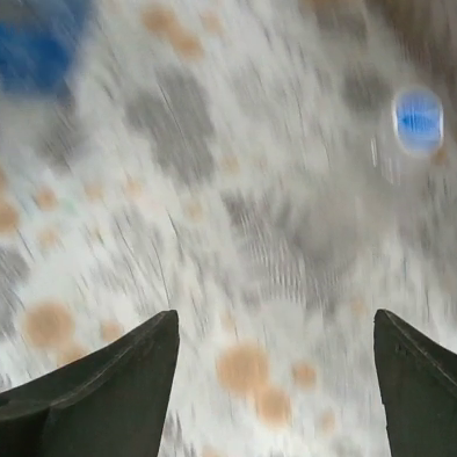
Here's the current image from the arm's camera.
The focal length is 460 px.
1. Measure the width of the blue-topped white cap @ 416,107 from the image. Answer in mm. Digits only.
54
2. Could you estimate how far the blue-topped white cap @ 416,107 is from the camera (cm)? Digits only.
48.5
